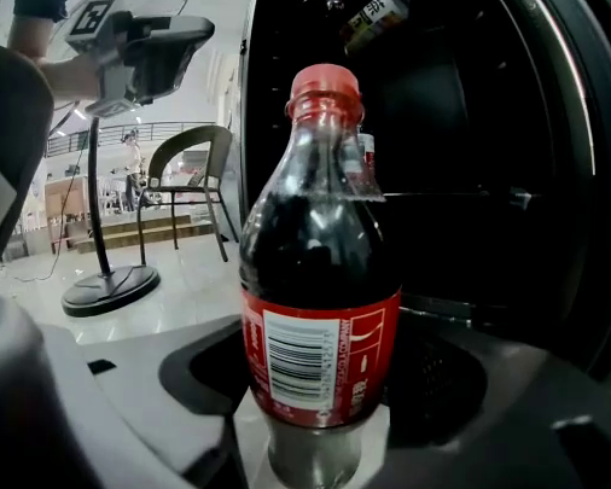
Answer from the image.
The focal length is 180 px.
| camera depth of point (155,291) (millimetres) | 551 |
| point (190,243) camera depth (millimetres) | 1386 |
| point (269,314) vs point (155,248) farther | point (155,248) |
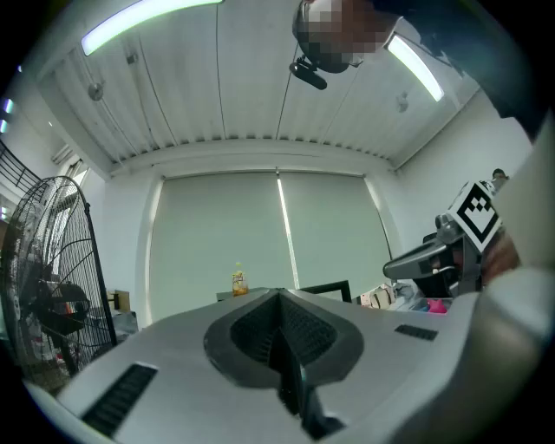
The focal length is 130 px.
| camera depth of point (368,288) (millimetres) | 1541 |
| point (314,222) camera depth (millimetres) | 1748 |
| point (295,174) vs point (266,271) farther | point (295,174) |
